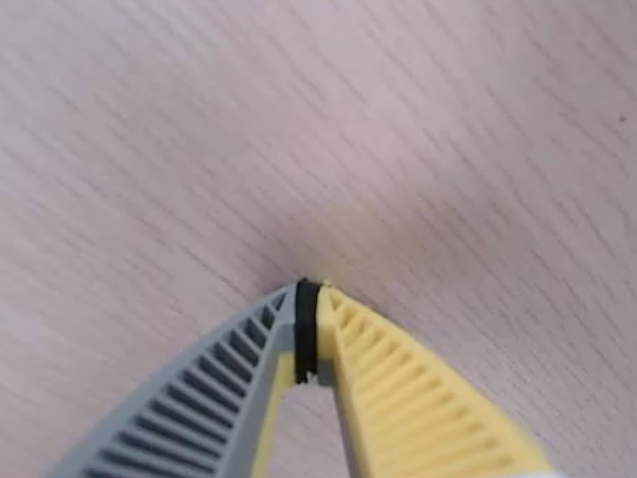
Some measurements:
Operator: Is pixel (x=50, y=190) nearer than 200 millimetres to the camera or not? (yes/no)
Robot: Yes.
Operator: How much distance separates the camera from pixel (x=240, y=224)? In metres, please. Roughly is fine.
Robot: 0.11
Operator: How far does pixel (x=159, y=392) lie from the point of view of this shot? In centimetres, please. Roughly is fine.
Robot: 9
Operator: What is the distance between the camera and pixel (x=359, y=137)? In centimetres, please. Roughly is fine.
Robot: 10
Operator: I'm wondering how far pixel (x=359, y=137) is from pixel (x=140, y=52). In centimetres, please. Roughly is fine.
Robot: 3
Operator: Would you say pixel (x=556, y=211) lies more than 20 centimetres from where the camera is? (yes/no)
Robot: No.
